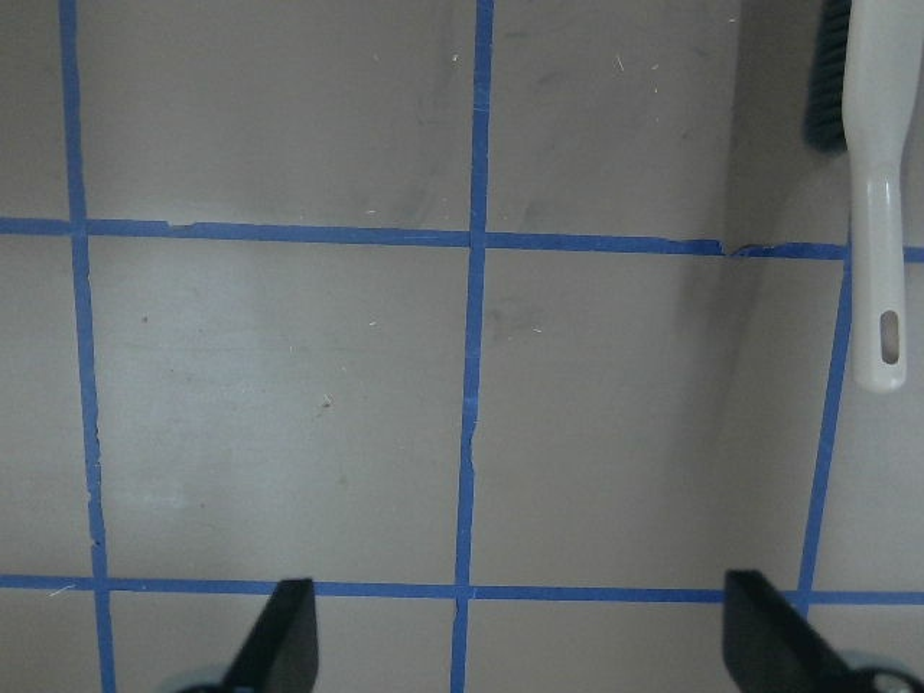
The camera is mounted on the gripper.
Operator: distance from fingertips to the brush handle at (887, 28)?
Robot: 35.7 cm away.
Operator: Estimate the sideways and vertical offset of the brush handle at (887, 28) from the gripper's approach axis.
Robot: You'd move 20.5 cm right and 20.4 cm up.
